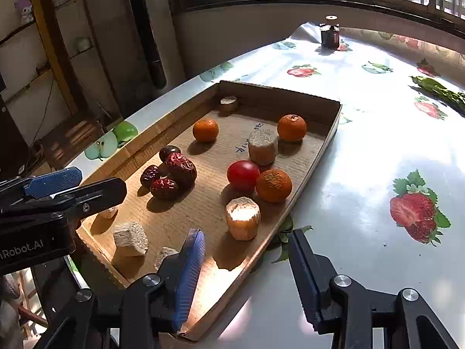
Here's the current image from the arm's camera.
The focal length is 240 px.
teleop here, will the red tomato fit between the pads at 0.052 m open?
Yes
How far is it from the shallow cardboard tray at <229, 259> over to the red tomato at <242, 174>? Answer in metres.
About 0.079 m, straight-line.
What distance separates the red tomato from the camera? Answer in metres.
The red tomato sits about 0.219 m away.
